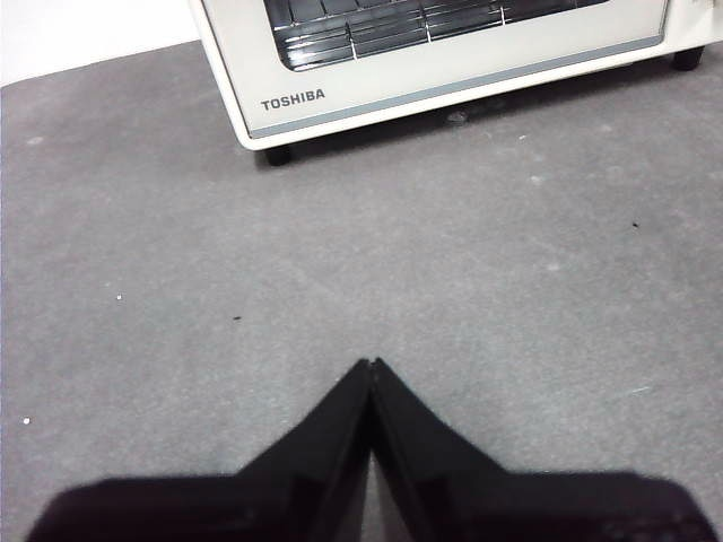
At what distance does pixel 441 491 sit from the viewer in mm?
58

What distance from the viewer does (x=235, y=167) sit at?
0.399m

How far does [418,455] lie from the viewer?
8.4cm

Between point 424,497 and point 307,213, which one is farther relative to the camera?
point 307,213

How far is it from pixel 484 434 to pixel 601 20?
29.3 centimetres

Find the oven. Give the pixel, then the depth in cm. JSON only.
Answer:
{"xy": [452, 57], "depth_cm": 34.6}

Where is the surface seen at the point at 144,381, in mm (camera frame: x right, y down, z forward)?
(-111, 54, 253)

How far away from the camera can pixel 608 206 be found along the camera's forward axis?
0.293 meters

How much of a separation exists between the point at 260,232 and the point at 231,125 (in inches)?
6.68

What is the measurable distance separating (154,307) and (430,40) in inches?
9.49

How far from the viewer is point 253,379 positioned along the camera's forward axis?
24.2 centimetres

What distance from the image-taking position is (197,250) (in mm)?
326

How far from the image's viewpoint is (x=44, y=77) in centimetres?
64.8

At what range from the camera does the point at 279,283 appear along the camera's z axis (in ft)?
0.950

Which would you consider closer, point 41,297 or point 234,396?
point 234,396

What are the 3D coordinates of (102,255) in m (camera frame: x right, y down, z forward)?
(-0.176, -0.010, 0.338)

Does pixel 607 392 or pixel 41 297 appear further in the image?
pixel 41 297

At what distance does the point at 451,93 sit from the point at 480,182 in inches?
2.90
